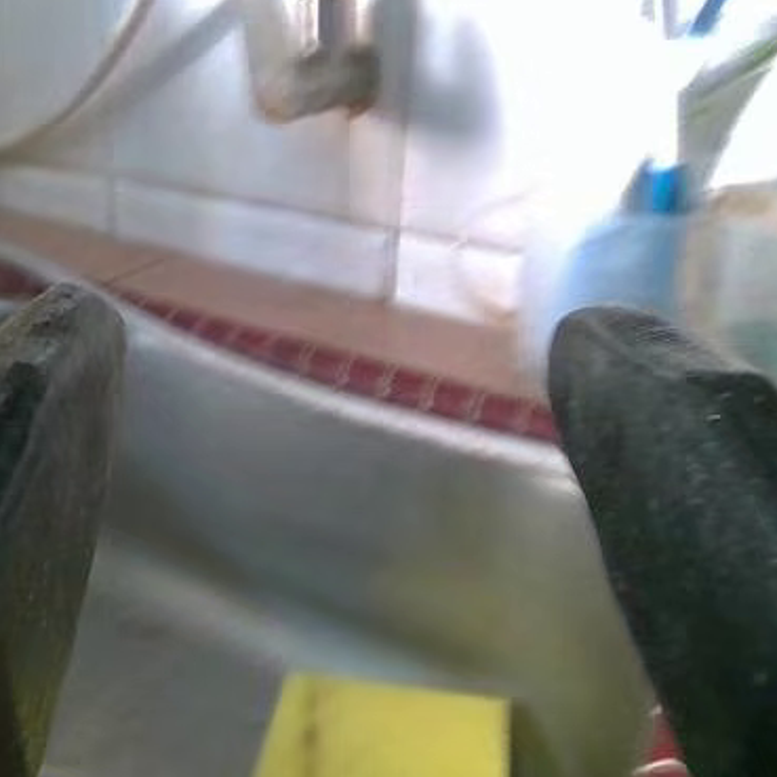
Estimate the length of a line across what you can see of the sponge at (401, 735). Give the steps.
Real size ~ 9.6 cm
Edges: (266, 735), (508, 735)
Apparent size = 508 - 266 = 242 px
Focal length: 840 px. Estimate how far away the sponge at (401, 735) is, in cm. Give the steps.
Distance from the camera = focal length * real size / apparent size = 840 * 9.6 / 242 = 33.3 cm
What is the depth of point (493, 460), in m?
0.309
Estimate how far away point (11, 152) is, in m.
0.545
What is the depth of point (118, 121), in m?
0.491
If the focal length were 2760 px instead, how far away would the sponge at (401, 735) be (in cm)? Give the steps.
Distance from the camera = focal length * real size / apparent size = 2760 * 9.6 / 242 = 109.5 cm
